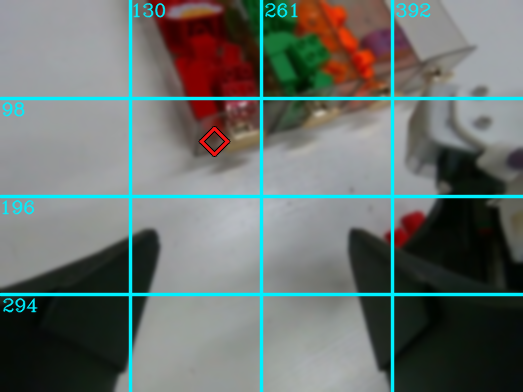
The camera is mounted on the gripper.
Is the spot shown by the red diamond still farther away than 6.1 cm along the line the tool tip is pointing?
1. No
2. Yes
2
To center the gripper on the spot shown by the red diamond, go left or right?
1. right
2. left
2
